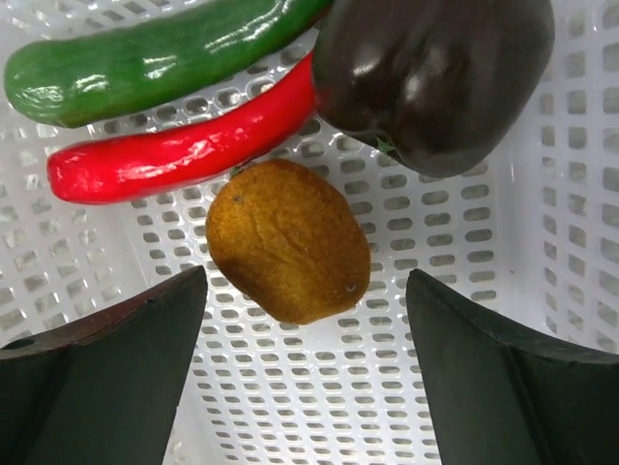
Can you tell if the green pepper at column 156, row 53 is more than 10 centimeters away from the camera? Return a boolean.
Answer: True
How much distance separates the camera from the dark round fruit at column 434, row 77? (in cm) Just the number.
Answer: 9.2
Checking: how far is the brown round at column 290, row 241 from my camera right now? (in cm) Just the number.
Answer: 13.1
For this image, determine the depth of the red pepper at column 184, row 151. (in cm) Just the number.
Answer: 14.7
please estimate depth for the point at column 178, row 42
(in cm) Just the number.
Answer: 13.6
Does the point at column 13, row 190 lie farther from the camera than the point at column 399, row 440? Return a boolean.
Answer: False
